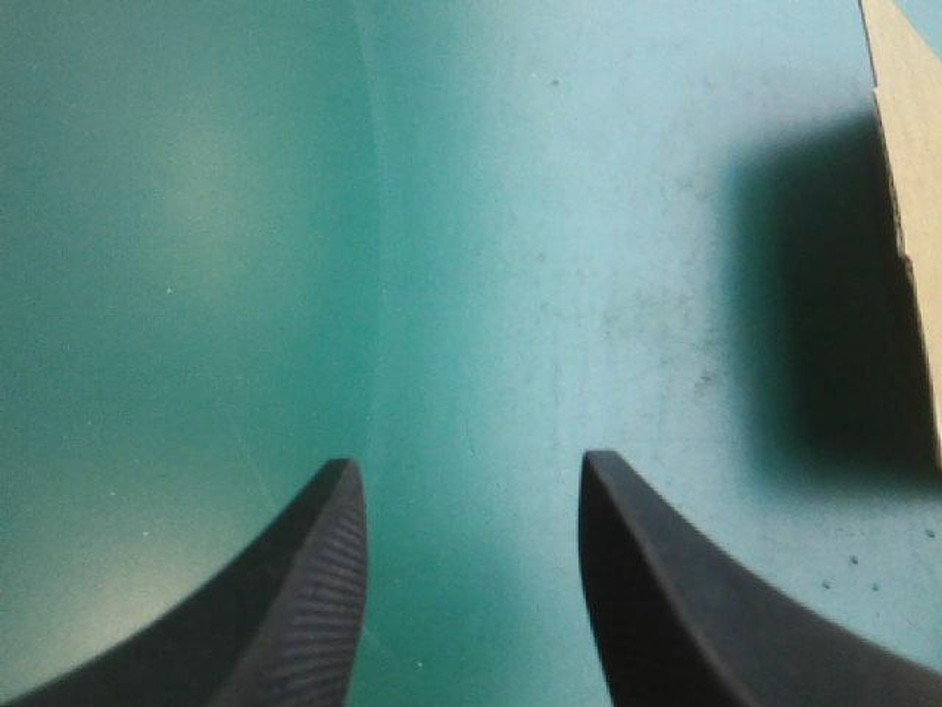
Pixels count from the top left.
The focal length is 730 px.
Tell me if the tool tip is pointed at the teal-green cover located at [515, 221] with no more than 0.35 inches of miss. Yes or no?
=> no
What advance is still needed to bring the fingertips level with the teal-green cover located at [515, 221]? I need it in inches.
=> 7.9 inches
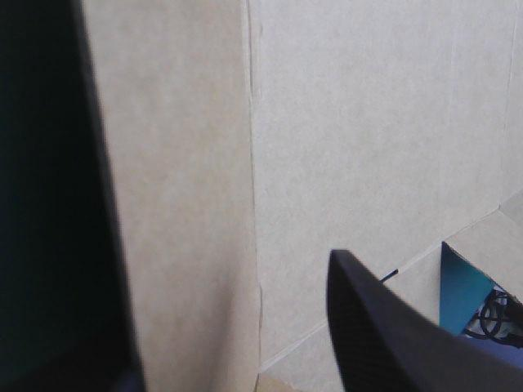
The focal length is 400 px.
Tell me if the tool tip is pointed at the board located at [343, 122] with no more than 1.1 inches of miss. Yes or no?
=> no
What advance is still needed to bring the fingertips level with the board located at [343, 122]? I need it in inches.
=> 3.9 inches
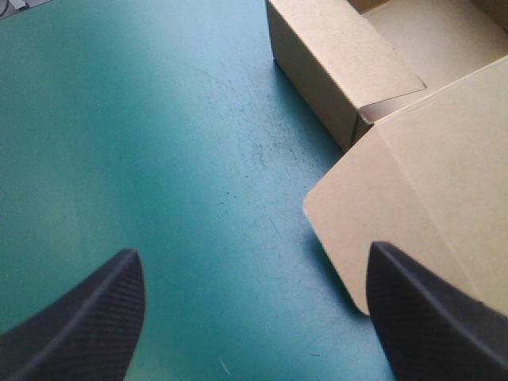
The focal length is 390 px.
What advance is still needed to bring the fingertips level with the teal-green cover located at [159, 159]? I need it in inches.
=> 14.0 inches
